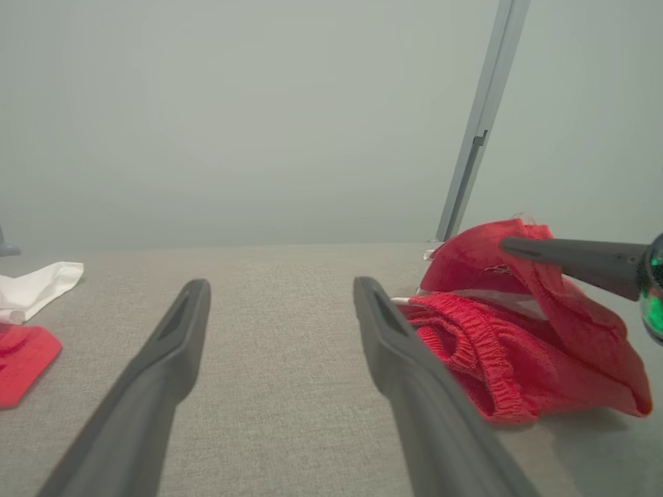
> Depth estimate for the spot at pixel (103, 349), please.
Roughly 0.252 meters.
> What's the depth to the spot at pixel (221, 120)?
Roughly 0.657 meters.
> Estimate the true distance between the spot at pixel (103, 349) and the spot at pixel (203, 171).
Roughly 0.495 meters.
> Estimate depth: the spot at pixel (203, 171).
Roughly 0.685 meters.
